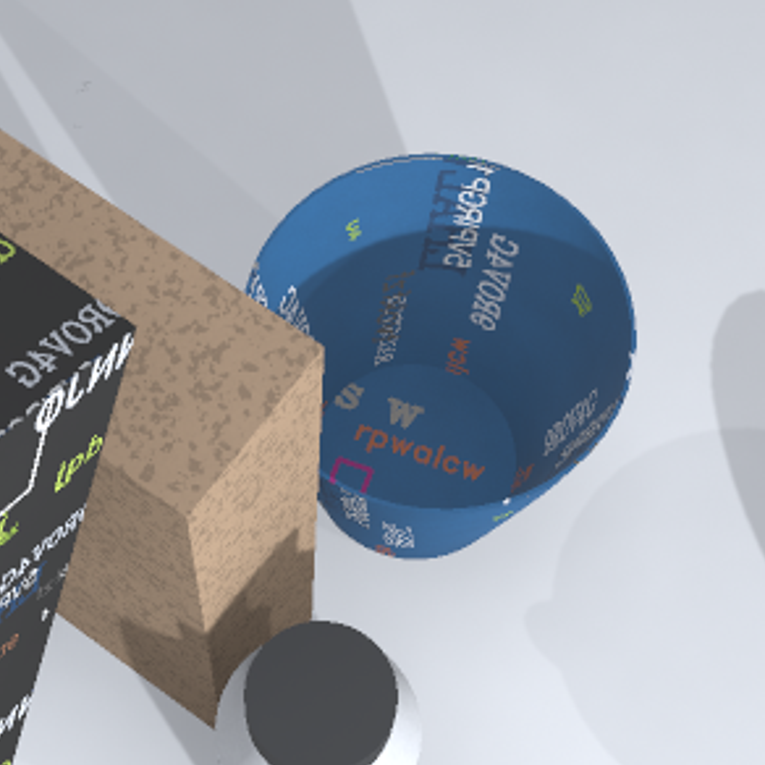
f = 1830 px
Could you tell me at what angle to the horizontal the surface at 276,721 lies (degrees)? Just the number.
0
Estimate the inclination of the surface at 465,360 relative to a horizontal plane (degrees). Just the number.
77
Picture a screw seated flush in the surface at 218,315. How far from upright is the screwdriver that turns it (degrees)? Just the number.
0
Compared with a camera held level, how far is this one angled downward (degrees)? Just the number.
67
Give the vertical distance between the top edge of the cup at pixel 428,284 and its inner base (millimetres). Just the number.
80
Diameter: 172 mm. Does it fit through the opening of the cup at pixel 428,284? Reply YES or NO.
NO.
